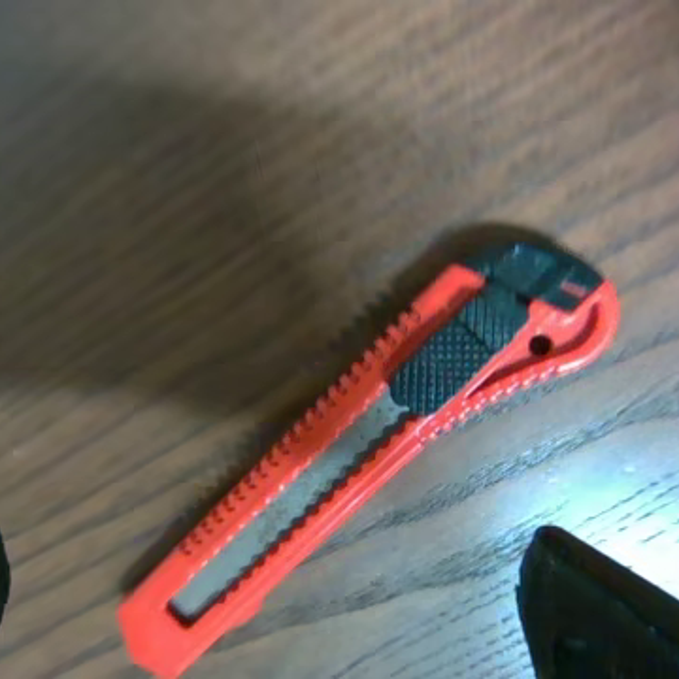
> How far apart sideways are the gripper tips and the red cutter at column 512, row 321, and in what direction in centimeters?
About 5.7cm to the right.
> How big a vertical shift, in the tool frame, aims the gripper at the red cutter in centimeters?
Moving 1.6cm up aligns it.
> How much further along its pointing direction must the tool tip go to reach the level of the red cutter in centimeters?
Estimated 5.3cm.
